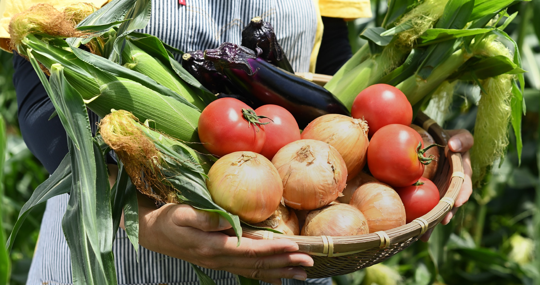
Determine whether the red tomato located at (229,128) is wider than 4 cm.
yes
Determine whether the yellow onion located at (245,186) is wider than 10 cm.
no
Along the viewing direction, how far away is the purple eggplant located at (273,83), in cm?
70.7 cm
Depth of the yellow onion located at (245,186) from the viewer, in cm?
56.0 cm
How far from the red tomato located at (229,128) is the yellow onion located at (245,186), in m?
0.077 m
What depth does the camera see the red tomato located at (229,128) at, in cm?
60.2 cm
